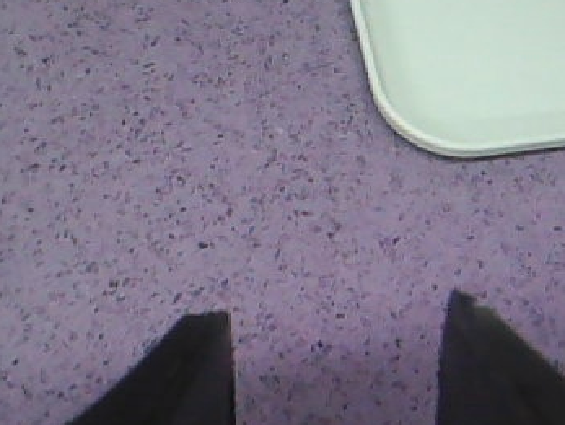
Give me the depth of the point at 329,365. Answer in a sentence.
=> The point at 329,365 appears at a camera distance of 10.1 inches.
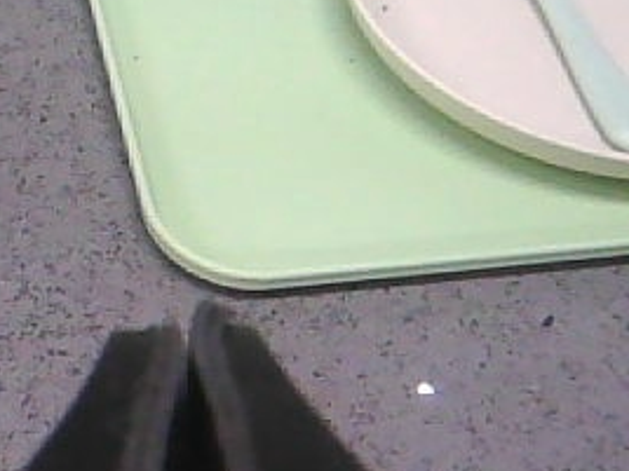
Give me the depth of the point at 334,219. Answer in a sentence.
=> The point at 334,219 appears at a camera distance of 15.3 inches.
